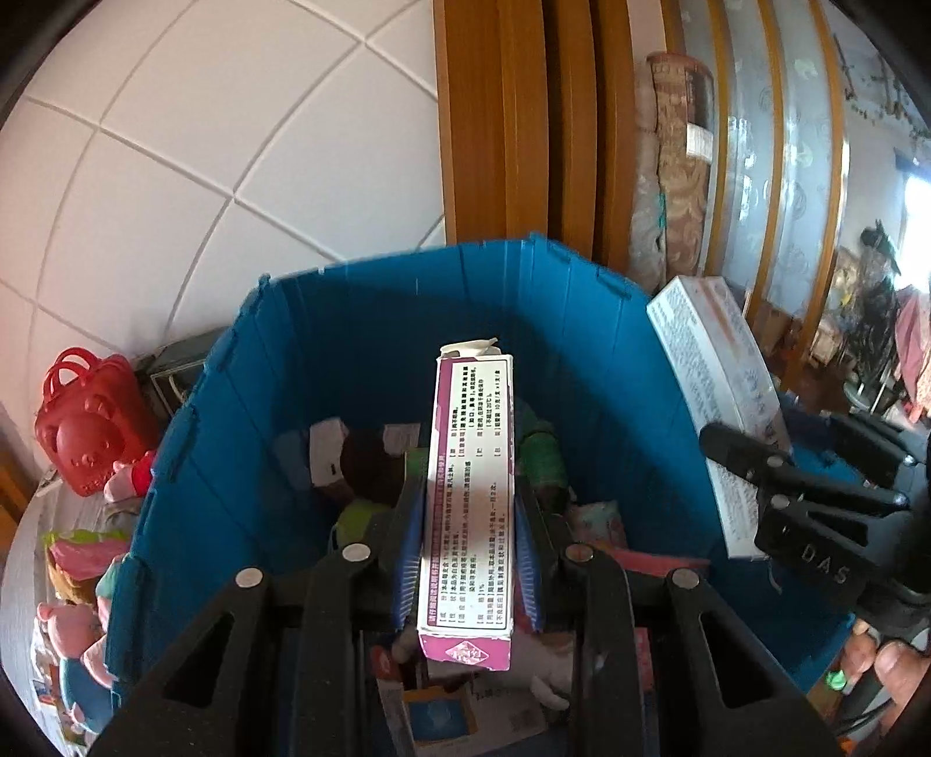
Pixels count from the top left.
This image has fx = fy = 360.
In reality, the pink-and-white carton is 2.7 cm wide.
Relative to the camera, the pink-and-white carton sits at a depth of 9.6 cm.
From the lens, the blue bin is about 50.1 cm away.
